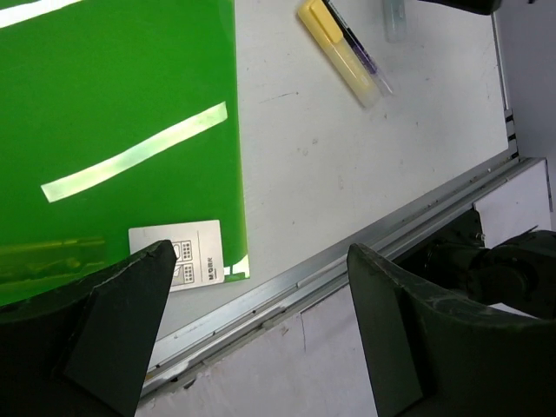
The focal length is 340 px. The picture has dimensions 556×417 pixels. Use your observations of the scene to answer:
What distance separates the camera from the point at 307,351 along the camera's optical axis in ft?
1.13

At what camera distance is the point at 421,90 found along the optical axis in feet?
1.30

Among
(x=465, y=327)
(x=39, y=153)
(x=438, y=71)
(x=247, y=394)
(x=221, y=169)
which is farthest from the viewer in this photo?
(x=438, y=71)

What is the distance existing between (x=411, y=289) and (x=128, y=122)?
0.23 meters

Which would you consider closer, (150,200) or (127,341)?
(127,341)

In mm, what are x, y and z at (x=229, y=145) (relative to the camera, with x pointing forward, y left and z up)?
(288, 35, 56)

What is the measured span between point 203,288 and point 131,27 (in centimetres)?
20.9

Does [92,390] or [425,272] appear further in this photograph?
[425,272]

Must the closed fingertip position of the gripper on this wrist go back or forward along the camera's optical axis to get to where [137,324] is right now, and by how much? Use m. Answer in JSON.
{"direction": "back", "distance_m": 0.036}

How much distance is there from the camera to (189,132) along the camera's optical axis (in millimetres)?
271

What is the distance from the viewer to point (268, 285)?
0.32 meters

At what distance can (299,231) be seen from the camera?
1.085ft

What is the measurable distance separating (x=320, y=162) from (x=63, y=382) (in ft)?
0.95

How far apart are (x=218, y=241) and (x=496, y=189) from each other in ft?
1.37

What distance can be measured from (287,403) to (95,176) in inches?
10.91

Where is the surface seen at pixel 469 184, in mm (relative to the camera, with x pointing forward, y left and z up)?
(464, -272, 37)

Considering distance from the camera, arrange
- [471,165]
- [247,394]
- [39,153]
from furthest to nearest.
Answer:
[471,165]
[247,394]
[39,153]

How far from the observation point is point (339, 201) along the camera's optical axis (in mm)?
351

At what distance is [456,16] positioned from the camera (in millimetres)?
414

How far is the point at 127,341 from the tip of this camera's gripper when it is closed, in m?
0.06

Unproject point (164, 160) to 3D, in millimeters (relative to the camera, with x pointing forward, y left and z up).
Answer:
(263, 83, 40)

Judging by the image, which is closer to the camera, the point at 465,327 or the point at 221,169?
the point at 465,327

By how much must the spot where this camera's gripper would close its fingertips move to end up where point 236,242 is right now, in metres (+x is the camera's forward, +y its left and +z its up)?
(0.144, 0.025, -0.010)

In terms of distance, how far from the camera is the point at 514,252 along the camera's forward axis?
0.32 meters

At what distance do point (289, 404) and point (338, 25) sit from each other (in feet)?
1.23

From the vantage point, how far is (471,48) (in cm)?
43.2

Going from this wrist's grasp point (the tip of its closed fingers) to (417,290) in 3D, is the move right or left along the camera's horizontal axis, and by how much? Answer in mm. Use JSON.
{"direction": "right", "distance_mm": 44}
